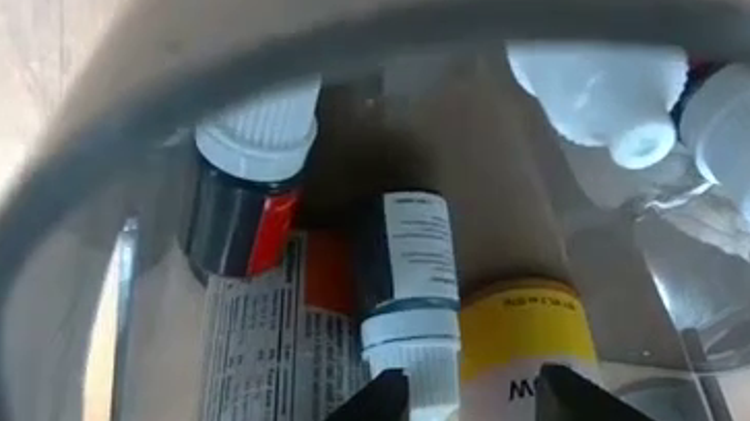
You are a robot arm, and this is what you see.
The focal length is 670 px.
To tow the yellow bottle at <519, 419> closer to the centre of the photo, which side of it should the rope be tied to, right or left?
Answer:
left
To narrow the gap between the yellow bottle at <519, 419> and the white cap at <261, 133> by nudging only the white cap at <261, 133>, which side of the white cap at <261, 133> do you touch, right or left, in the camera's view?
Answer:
left
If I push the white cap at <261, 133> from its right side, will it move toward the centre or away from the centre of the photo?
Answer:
away from the centre
